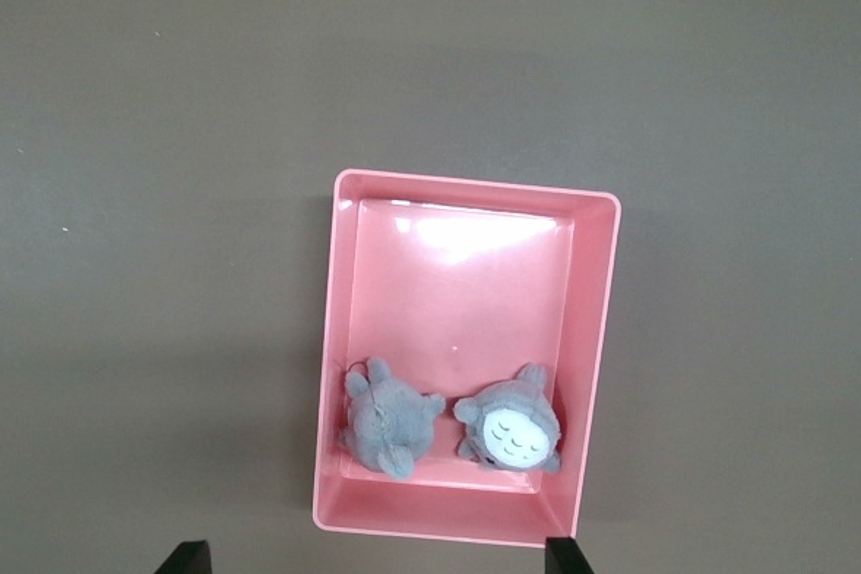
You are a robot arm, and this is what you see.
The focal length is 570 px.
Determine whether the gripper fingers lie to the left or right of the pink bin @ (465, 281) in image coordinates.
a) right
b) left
b
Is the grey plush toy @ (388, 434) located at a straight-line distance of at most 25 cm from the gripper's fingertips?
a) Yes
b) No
b
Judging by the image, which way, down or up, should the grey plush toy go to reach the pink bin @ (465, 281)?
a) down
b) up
b
